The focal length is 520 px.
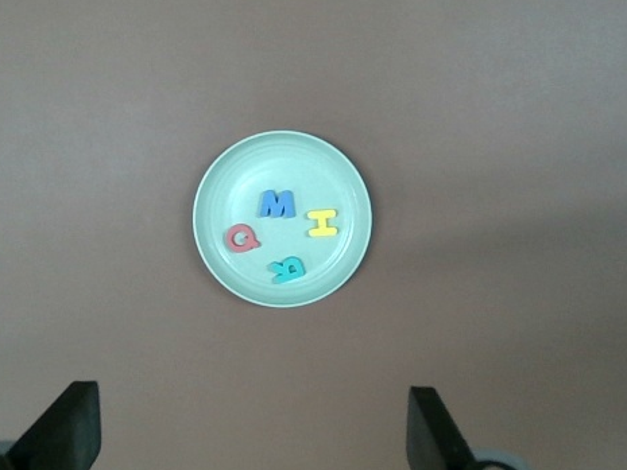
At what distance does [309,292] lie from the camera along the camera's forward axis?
604 mm

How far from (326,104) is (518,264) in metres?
0.295

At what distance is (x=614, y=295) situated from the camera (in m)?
0.643

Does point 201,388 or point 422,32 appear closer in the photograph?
point 422,32

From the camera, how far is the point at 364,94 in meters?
0.593

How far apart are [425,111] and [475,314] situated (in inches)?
9.78

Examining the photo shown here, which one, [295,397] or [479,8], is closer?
[479,8]

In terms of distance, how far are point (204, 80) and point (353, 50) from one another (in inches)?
6.80

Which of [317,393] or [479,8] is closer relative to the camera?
[479,8]

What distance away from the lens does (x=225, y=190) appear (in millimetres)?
592

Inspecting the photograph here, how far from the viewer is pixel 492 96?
0.601 m

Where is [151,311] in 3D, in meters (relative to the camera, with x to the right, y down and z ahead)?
(-0.193, 0.091, 0.617)

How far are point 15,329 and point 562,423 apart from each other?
0.676 meters

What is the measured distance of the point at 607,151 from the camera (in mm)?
618

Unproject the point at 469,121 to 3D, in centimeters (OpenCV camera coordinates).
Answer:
(17.9, -13.0, 60.4)

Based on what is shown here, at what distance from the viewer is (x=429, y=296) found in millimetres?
631

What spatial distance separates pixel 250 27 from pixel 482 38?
0.861 ft

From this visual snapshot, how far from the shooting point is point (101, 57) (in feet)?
1.876

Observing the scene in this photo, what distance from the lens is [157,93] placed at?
1.905 feet

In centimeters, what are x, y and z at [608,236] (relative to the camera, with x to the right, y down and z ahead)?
(34.9, 0.1, 63.2)

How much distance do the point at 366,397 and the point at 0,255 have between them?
1.537 feet
